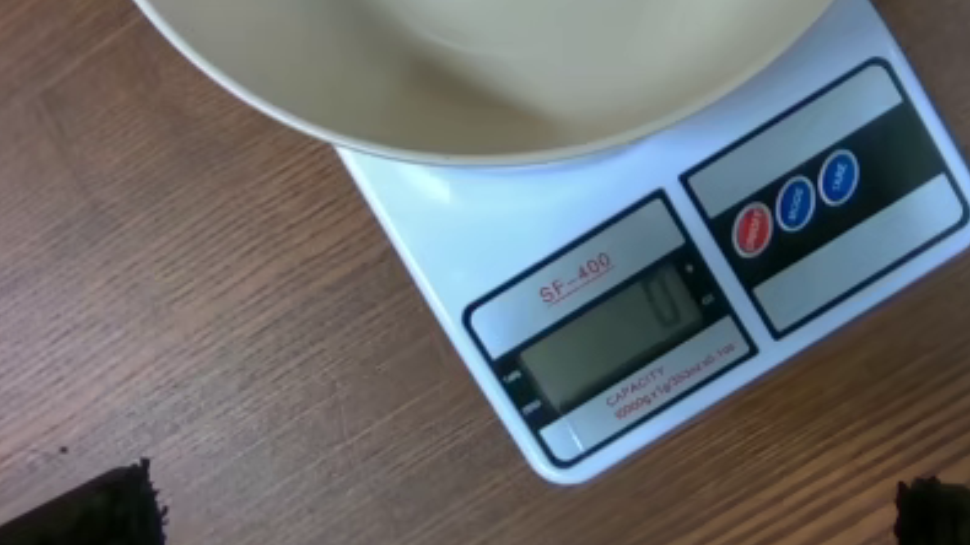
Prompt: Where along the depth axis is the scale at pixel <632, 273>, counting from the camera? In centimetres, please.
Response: 22.8

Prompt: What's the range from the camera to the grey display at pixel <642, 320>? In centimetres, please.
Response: 22.9

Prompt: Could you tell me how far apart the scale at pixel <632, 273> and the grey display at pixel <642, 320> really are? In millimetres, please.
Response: 14

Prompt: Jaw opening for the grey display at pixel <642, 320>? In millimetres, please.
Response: 18

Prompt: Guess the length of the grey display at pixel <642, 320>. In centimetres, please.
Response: 5.1

